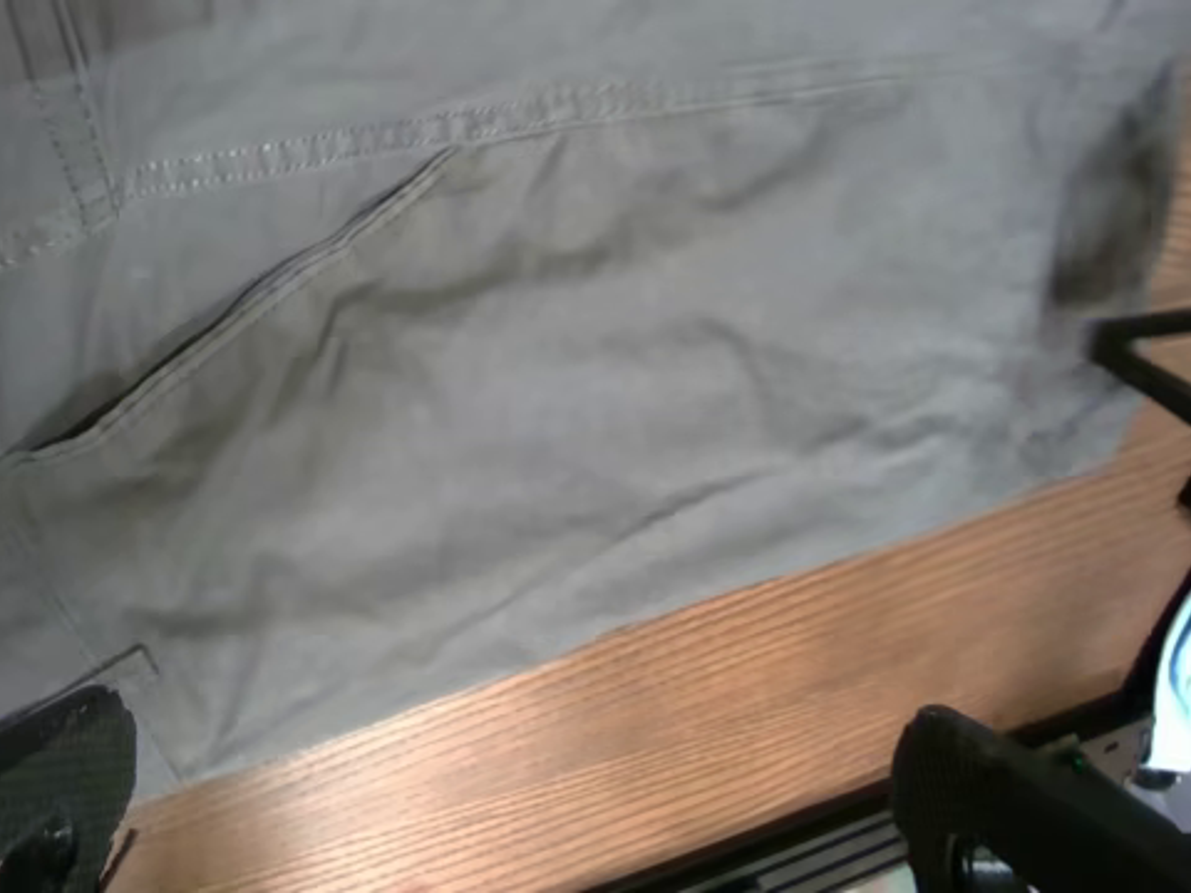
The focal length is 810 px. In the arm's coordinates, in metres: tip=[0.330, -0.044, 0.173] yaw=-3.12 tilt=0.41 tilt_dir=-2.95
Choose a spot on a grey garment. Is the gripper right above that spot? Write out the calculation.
Grey garment: at (331, 343)
Spot straight below the gripper: (284, 347)
Gap right in the picture ≈ 0.015 m
Gap up in the picture ≈ 0.000 m
Picture right, in the arm's axes = (cos(yaw), sin(yaw)) = (cos(-3.12), sin(-3.12)) = (-1.000, -0.022)
Picture up, in the arm's axes = (-sin(yaw), cos(yaw)) = (0.022, -1.000)
Move = gap right × picture right + gap up × picture up = 0.015 × (-1.000, -0.022) + 0.000 × (0.022, -1.000) = (-0.015, 0.000) m
Target = tip + move = (0.330, -0.044) + (-0.015, 0.000) = (0.315, -0.044) m
Distance to move = √((-0.015)² + 0.000²) = 0.015 m
Lined up (within 0.02 m)? 0.015 < 0.02, so yes
